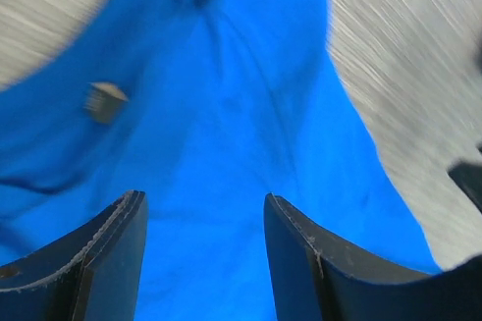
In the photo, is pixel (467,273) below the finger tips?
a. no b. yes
b. yes
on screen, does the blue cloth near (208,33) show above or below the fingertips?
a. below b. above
b. above
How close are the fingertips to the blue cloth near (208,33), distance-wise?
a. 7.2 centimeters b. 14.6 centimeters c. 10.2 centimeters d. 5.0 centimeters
c. 10.2 centimeters
